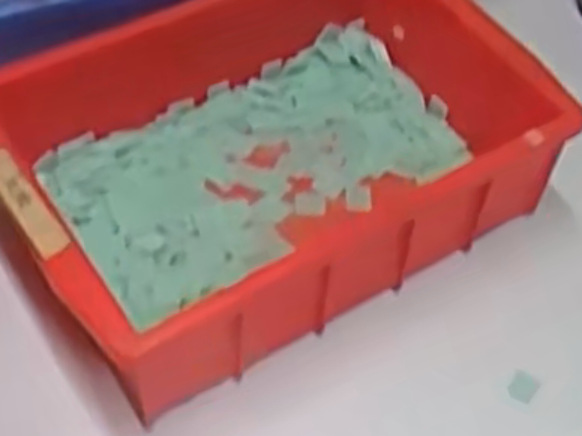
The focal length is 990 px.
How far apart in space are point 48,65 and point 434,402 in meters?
0.194

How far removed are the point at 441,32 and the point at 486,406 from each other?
6.19 inches

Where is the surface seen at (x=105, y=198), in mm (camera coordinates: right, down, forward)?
(-73, -8, 395)

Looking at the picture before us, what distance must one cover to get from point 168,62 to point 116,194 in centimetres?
5.7

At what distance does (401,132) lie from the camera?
0.431 meters

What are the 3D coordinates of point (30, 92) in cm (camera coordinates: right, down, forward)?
(-9.6, -4.7, 37.0)

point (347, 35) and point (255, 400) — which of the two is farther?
point (347, 35)

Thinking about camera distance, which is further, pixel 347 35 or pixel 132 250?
pixel 347 35

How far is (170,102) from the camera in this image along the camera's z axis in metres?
0.419

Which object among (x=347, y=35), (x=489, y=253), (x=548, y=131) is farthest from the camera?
(x=347, y=35)

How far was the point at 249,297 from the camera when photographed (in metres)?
0.315

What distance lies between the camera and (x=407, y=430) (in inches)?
15.19

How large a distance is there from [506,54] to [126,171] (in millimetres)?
161

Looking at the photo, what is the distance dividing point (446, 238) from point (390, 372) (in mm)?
56

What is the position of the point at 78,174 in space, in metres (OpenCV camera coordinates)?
(-0.084, -0.017, 0.395)

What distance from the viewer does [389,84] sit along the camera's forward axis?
43.4 centimetres

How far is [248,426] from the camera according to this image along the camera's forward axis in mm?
380

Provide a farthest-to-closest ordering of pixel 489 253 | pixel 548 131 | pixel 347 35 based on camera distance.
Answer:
pixel 347 35, pixel 489 253, pixel 548 131

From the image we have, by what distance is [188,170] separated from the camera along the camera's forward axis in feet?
1.343

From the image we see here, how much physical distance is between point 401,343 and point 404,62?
0.441ft

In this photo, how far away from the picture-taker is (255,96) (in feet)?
1.425

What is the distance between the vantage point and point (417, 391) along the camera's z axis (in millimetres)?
384

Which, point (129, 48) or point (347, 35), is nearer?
point (129, 48)
